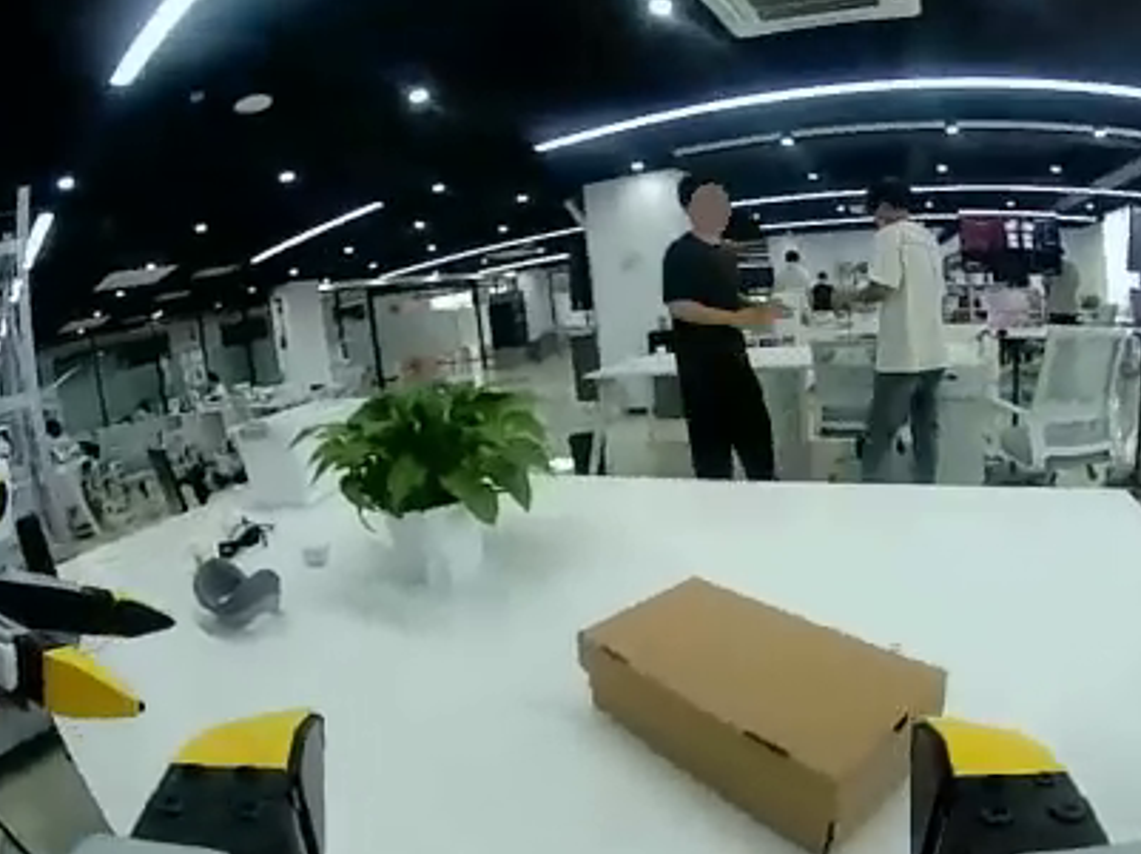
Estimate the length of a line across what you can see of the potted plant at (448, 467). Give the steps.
True span ≈ 25.7 cm
Endpoints: (379, 394), (496, 518)
Span in the image = √((496 − 379)² + (518 − 394)²) = 170 px
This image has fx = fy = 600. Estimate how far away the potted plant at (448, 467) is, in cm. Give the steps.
Distance = focal length × true span / span in the image = 600 × 25.7 / 170 = 90.7 cm
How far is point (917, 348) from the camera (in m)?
2.41
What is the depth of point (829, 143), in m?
4.95
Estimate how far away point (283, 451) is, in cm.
139.9
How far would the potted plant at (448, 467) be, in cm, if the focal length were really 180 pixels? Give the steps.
Distance = focal length × true span / span in the image = 180 × 25.7 / 170 = 27.2 cm
